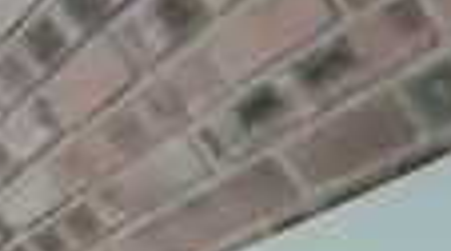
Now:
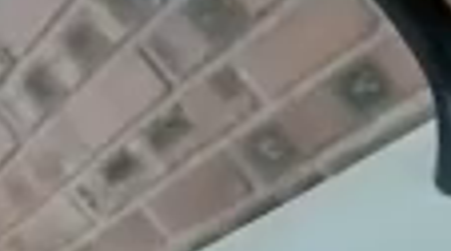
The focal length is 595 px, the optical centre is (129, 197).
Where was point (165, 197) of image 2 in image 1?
[307, 143]
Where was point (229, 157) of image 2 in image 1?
[393, 99]
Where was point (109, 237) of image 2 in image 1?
[228, 188]
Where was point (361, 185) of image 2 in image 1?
out of view
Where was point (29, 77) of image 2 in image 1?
out of view
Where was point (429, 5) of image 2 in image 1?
out of view
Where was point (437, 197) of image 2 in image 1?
out of view
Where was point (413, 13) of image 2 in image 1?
out of view
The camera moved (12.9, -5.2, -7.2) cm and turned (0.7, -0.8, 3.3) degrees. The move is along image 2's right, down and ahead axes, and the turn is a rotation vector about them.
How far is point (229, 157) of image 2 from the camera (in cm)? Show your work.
Same point in image 1: (393, 99)
Lens distortion: too large to triangulate
Depth ≈ 53.5 cm
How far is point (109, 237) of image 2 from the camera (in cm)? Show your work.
Same point in image 1: (228, 188)
Lens distortion: small
Without the rotation = (228, 188) rotated by (-0.7, 0.8, -3.3) degrees = (236, 189)
Disparity in x = 236 - 109 = 127 px
Pixels from centre = 236 - 129 = 107 px
Depth = (focal length * move right - pixels from centre * move ahead) / disparity = (595 * 12.9 - 107 * (-7.2)) / 127 = (7675.5 - (-770.4)) / 127 = 8445.9 / 127 = 66.5 cm
